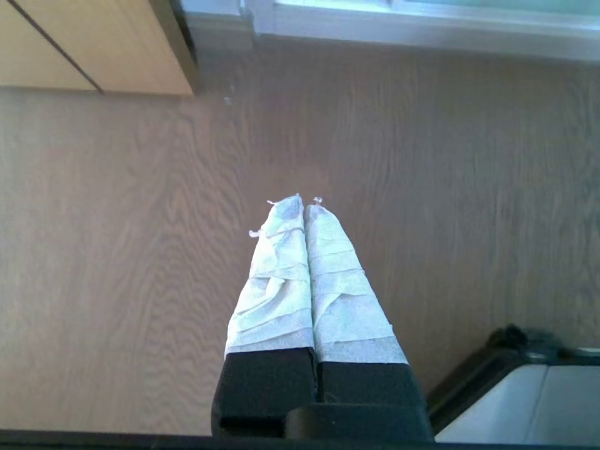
In this image, the depth of the light wood panel located at (45,49) is roughly 535 mm.
The camera sees point (60,164) at a depth of 661 mm.
The Euclidean distance from point (404,228) to the light wood panel located at (45,49) measures 603 mm.
The straight-line distance between point (60,164) and point (507,271) is 772 mm.
In the real scene, point (427,225) and point (307,45) are separated by 371 mm, point to point.
The actual distance between point (575,108) and point (67,142) is close to 867 mm.
